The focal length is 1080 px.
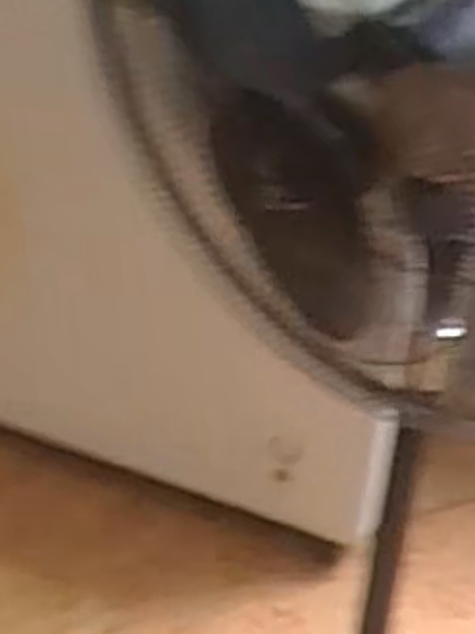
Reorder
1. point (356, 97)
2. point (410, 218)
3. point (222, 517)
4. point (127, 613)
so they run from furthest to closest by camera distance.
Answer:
point (222, 517) > point (127, 613) > point (410, 218) > point (356, 97)

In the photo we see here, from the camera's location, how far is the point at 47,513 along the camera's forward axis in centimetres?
165.6

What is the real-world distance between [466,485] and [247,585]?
0.444 metres

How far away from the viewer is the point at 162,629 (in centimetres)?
140.7

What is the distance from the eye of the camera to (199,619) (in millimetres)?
1428

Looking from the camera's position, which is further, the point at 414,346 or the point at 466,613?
the point at 466,613

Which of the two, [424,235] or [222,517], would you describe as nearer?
[424,235]

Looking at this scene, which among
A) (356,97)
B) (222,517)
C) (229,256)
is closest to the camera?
(356,97)

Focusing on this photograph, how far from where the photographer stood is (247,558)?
1.534m

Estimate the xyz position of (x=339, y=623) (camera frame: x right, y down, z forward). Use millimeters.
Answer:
(133, 400, 1400)

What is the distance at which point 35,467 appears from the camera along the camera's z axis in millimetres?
1695

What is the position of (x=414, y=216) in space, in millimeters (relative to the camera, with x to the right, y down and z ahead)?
(137, -78, 831)

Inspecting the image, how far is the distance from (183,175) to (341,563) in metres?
0.780

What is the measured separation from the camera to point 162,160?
2.997ft

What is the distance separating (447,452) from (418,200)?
998mm

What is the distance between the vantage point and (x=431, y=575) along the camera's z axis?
60.97 inches

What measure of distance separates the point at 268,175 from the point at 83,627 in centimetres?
87.2

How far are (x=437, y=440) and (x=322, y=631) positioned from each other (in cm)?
46.6

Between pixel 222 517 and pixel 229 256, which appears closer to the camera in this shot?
pixel 229 256

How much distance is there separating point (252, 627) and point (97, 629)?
199 mm

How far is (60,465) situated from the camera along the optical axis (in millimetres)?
1682

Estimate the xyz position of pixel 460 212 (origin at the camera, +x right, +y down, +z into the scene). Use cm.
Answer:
(17.0, -8.0, 81.9)

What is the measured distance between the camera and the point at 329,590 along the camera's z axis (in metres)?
1.466
